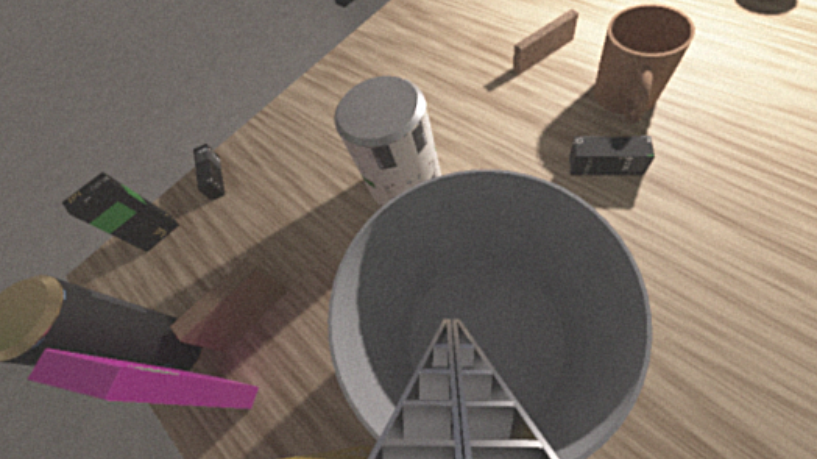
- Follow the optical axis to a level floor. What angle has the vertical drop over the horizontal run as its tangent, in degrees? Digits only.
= 60
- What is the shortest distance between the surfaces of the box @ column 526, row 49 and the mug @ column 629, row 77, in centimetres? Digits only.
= 6.4
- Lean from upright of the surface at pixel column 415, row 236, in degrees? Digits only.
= 10
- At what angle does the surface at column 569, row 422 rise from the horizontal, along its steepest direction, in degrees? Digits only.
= 78
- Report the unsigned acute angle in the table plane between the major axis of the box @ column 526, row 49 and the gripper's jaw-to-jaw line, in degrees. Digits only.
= 36
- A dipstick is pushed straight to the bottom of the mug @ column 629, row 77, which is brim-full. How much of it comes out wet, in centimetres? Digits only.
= 6.5
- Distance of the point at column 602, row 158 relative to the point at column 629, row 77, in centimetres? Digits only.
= 8.4
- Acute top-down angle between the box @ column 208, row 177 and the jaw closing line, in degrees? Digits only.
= 67
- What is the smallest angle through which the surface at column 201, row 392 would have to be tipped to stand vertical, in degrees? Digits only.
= 0
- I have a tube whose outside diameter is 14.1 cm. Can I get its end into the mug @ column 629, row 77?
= no
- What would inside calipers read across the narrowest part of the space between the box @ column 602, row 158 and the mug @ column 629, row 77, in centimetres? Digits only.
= 1.5
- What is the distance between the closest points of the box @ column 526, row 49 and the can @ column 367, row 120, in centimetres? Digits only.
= 15.3
